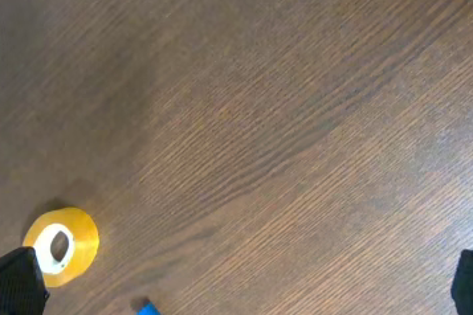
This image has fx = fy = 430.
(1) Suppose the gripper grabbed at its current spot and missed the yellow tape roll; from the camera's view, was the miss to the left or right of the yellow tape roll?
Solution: right
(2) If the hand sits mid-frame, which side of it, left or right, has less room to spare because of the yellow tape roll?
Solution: left
